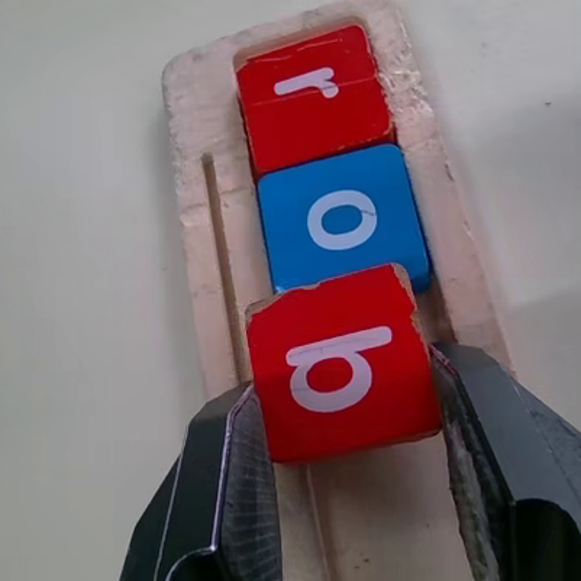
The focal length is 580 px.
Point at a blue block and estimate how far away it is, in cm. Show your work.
Location: (338, 213)
Opposite edges: (267, 244), (416, 214)
Apparent size = √((416 - 267)² + (244 - 214)²) = 152 px
Real size ≈ 3.0 cm
Distance = focal length · real size / apparent size = 580 · 3.0 / 152 = 11.4 cm
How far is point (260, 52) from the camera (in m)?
0.13
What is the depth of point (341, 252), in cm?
11.1
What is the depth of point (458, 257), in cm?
11.1
